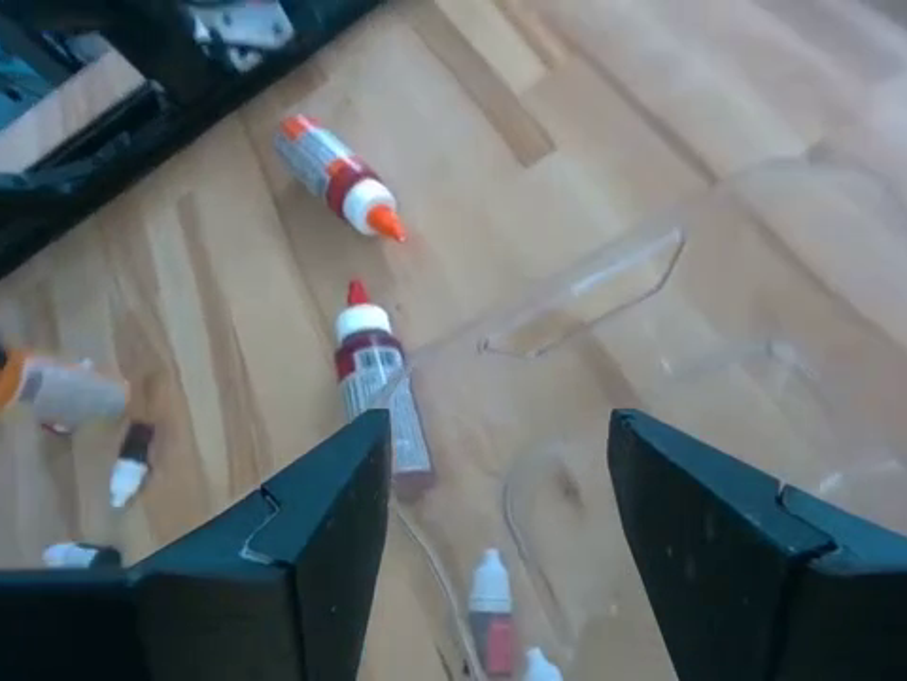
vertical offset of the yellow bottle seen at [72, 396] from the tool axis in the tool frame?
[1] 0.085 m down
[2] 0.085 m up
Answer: 1
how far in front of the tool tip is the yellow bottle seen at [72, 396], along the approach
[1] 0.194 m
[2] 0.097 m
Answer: 1
